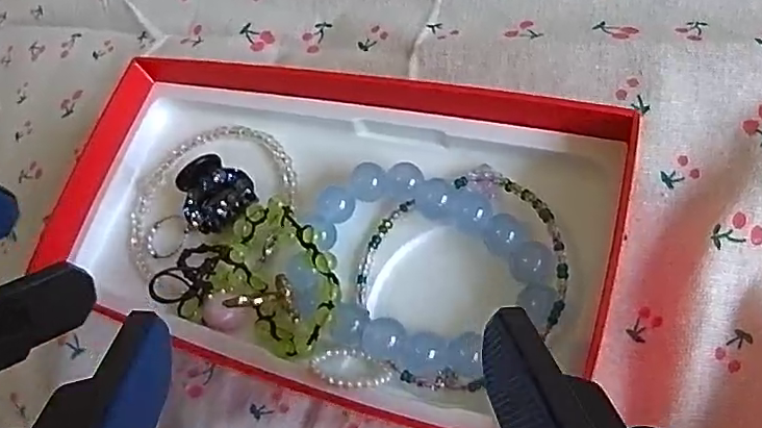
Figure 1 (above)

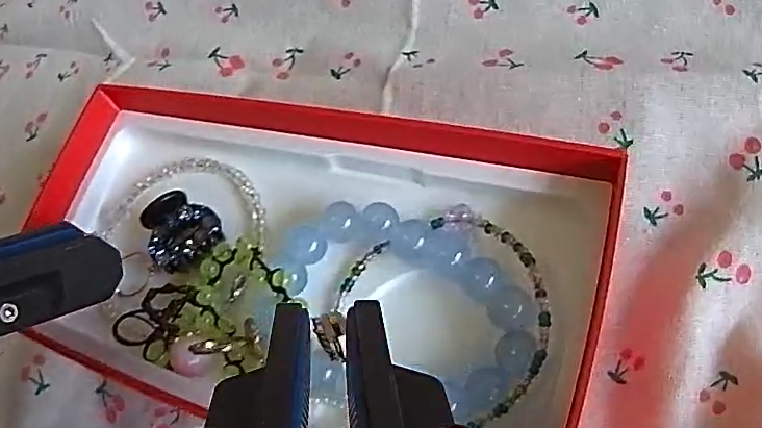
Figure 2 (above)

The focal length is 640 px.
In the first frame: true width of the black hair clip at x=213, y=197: 2 centimetres
